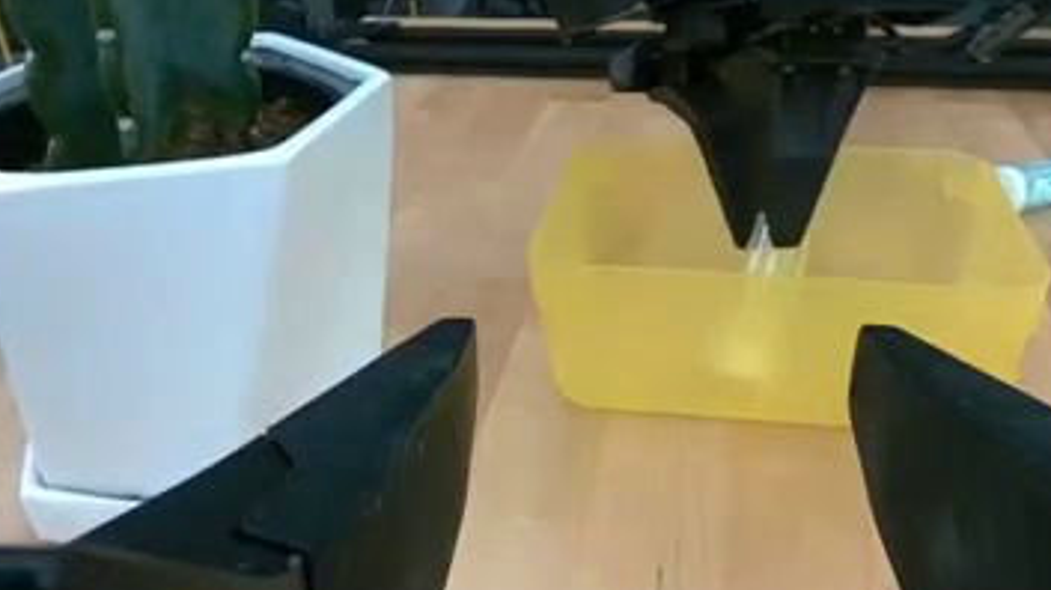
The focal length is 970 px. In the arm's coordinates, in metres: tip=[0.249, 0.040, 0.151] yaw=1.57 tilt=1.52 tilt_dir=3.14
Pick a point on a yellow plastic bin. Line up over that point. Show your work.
Yellow plastic bin: at (695, 338)
Going straight down, the gripper lands: below the picture
Gap right in the picture ≈ 0.031 m
Gap up in the picture ≈ 0.215 m
Picture right, in the arm's axes = (cos(yaw), sin(yaw)) = (cos(1.57), sin(1.57)) = (0.001, 1.000)
Picture up, in the arm's axes = (-sin(yaw), cos(yaw)) = (-1.000, 0.001)
Move = gap right × picture right + gap up × picture up = 0.031 × (0.001, 1.000) + 0.215 × (-1.000, 0.001) = (-0.215, 0.031) m
Goal = tip + move = (0.249, 0.040) + (-0.215, 0.031) = (0.034, 0.071) m
Distance to move = √((-0.215)² + 0.031²) = 0.217 m
Lined up already (within 0.02 m)? 0.217 ≥ 0.02, so no
